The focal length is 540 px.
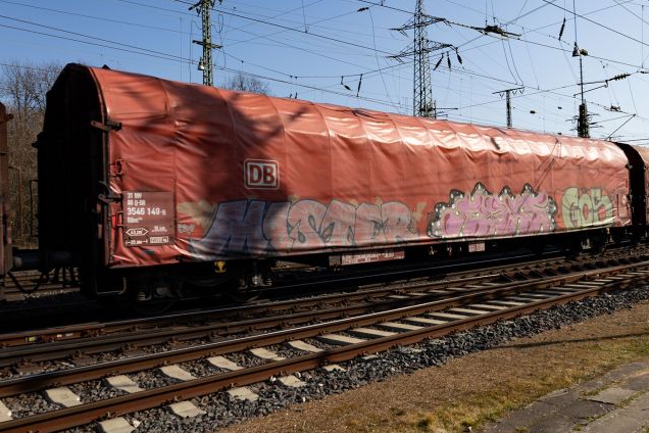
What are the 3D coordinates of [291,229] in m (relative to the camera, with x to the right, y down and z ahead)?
(-0.61, 0.24, 9.99)

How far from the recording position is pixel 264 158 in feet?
31.8

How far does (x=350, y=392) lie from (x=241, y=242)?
424 centimetres

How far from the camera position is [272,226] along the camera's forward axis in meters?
9.74

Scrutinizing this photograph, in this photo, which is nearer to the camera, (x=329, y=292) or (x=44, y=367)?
(x=44, y=367)

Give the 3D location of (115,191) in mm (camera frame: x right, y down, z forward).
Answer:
(-3113, -373, 8061)

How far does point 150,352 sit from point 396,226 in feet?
19.7

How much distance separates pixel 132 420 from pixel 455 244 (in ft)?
31.5

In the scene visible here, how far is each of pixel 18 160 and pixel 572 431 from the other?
106 ft

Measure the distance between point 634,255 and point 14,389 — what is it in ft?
60.4

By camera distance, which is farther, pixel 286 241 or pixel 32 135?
pixel 32 135

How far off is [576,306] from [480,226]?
3.66 meters

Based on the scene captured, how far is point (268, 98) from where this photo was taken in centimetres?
1033

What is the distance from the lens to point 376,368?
6662 mm

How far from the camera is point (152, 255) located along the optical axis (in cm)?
843

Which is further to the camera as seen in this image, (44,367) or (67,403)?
(44,367)

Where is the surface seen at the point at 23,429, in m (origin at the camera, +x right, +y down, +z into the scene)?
(-2.59, 1.84, 4.68)

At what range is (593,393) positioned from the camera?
5205 millimetres

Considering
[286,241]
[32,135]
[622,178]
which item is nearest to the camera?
[286,241]

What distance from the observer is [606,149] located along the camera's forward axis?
18523mm

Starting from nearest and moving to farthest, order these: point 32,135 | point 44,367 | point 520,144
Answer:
point 44,367
point 520,144
point 32,135

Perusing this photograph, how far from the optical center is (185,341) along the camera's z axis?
313 inches

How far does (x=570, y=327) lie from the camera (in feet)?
28.1
